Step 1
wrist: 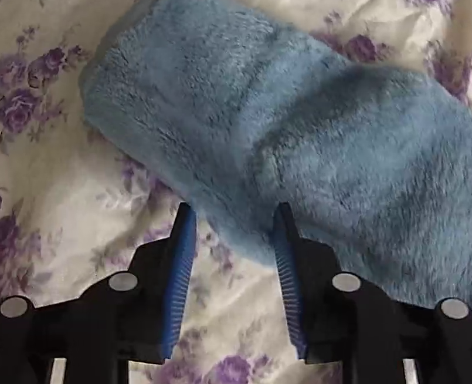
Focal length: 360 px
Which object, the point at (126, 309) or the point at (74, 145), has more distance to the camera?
Probably the point at (74, 145).
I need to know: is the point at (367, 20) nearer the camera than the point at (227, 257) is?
No.
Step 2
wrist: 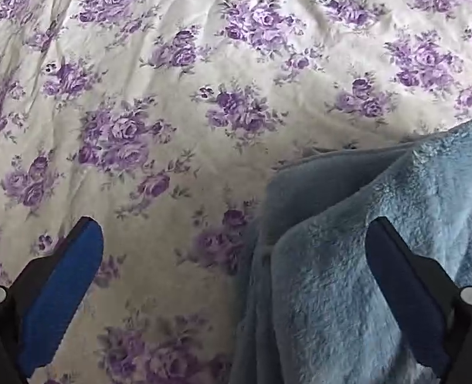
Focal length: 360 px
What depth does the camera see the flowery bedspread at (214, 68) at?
Approximately 27.9 cm.
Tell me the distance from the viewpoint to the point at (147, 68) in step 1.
Roughly 13.3 cm from the viewpoint.
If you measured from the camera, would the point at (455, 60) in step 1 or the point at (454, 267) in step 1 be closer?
The point at (454, 267) in step 1 sits closer.
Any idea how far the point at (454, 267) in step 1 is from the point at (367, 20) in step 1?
Around 13.9 cm, point to point.
